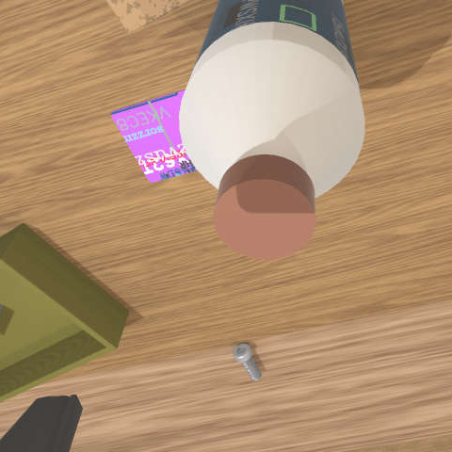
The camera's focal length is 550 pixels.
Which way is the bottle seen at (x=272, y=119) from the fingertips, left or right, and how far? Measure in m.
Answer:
0.016 m to the left or so.
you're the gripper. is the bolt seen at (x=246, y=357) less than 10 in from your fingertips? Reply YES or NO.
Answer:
NO
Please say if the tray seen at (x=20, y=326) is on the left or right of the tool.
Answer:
Confirmed: left.
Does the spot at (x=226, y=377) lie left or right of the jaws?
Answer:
Left, that's it.
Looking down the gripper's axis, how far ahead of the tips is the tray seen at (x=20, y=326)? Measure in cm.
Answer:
The tray seen at (x=20, y=326) is 24.3 cm ahead.
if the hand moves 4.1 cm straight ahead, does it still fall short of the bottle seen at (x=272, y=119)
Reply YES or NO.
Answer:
YES
